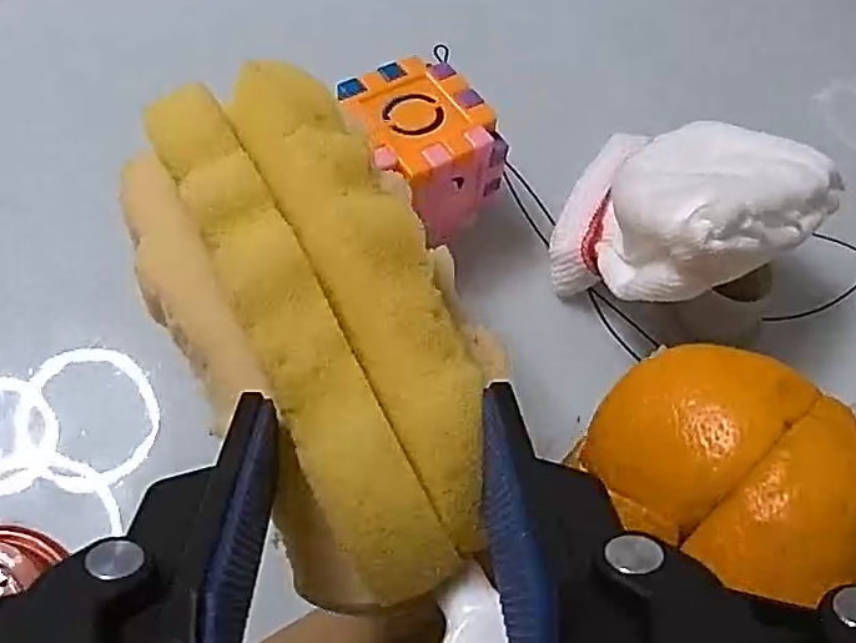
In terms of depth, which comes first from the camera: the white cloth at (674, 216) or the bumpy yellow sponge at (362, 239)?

That would be the bumpy yellow sponge.

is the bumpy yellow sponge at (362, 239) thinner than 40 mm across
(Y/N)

Y.

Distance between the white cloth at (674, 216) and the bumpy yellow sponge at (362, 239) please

roughly 7.4 cm

